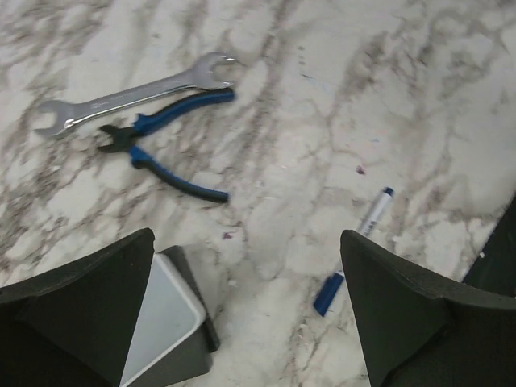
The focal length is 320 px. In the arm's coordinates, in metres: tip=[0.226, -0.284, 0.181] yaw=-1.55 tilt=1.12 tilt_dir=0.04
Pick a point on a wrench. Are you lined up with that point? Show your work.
Wrench: at (70, 114)
Spot straight below the gripper: (258, 257)
Error right in the image: about -0.203 m
Error up in the image: about 0.149 m
Image right, in the arm's axes = (cos(yaw), sin(yaw)) = (cos(-1.55), sin(-1.55)) = (0.021, -1.000)
Image up, in the arm's axes = (-sin(yaw), cos(yaw)) = (1.000, 0.021)
Move = error right * image right + error up * image up = -0.203 * (0.021, -1.000) + 0.149 * (1.000, 0.021) = (0.145, 0.206) m
Goal = tip + move = (0.226, -0.284) + (0.145, 0.206) = (0.371, -0.078) m
Length of the move = sqrt(0.145^2 + 0.206^2) = 0.252 m
Lined up (within 0.02 m)? 0.252 >= 0.02, so no
